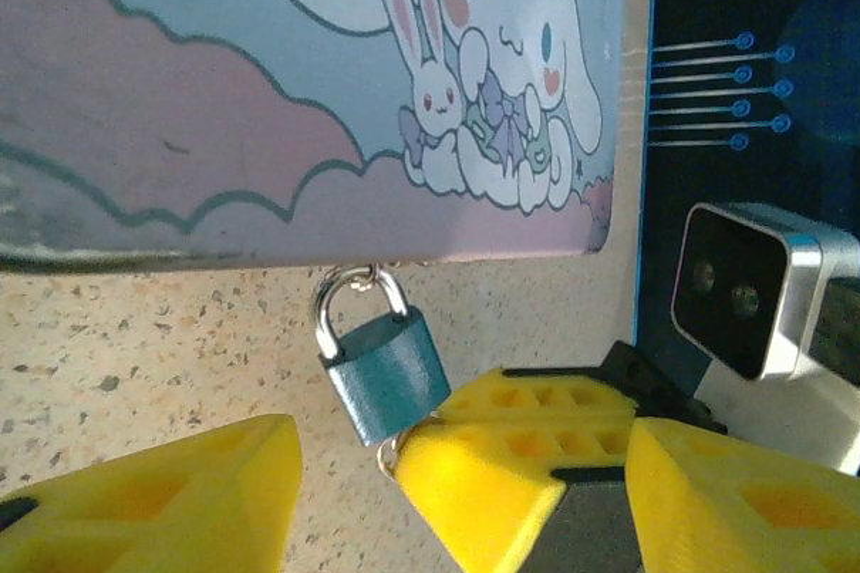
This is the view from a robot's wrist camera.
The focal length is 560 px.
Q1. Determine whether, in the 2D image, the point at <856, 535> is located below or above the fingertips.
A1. below

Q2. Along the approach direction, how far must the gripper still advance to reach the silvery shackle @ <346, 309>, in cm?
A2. 8.3

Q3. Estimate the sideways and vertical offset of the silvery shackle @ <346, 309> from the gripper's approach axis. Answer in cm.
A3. left 3.8, then down 2.8

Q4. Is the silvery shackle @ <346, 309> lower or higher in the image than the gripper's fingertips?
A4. higher

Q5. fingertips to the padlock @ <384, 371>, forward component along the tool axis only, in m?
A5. 0.027

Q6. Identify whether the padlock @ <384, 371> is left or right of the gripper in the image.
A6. left

